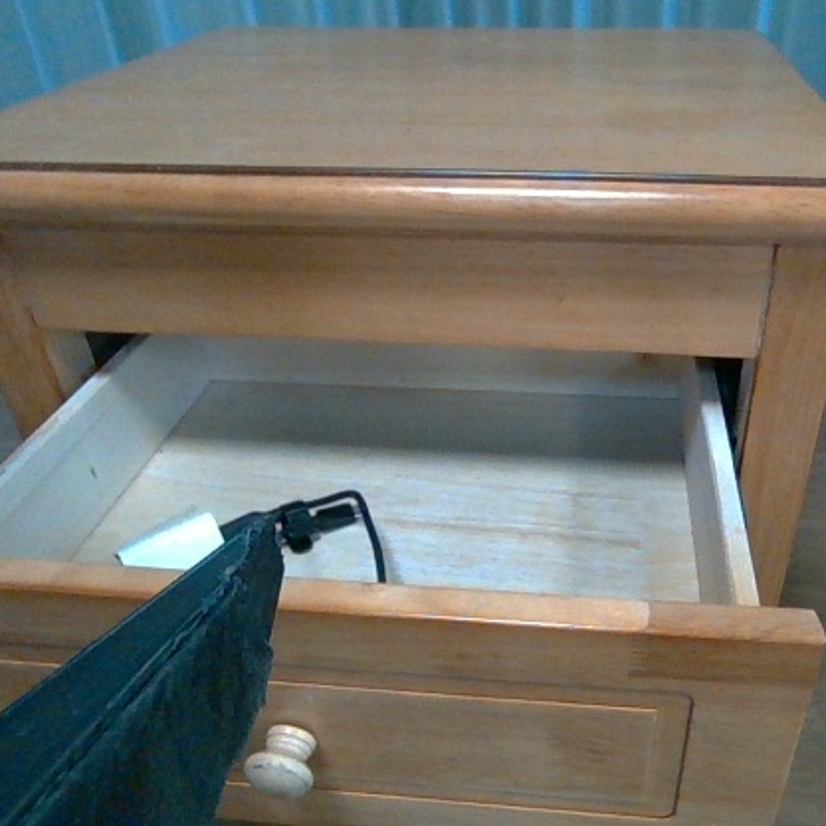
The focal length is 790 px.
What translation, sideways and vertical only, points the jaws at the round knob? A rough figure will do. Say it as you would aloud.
ten centimetres left / twenty centimetres down
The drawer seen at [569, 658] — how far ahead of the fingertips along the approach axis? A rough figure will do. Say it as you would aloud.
ten centimetres
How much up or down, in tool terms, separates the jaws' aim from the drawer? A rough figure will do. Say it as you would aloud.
fourteen centimetres down
